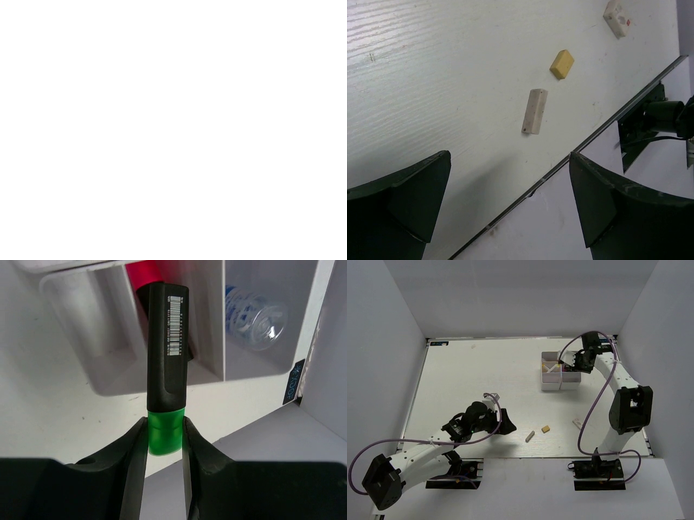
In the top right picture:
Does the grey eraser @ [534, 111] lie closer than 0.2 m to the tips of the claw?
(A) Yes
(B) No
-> A
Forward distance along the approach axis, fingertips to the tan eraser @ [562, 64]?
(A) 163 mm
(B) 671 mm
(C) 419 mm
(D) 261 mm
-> A
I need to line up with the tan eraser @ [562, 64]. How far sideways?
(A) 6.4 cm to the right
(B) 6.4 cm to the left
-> A
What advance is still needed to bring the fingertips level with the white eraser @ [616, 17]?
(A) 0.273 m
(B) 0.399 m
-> A
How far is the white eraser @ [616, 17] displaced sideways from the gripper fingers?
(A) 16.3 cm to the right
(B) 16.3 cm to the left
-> A
